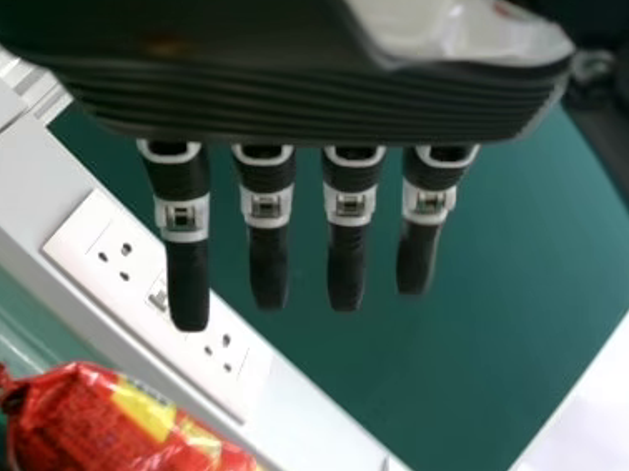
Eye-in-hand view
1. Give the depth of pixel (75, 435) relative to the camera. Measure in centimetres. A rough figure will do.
Approximately 21cm.
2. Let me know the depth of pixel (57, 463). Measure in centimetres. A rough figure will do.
Approximately 21cm.
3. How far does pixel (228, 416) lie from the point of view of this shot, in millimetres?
Approximately 522mm.
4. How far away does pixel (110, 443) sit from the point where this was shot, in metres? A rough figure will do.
Approximately 0.22m.
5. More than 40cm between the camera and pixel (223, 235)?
Yes.
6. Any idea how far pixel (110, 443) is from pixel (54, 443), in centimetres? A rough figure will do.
Approximately 2cm.
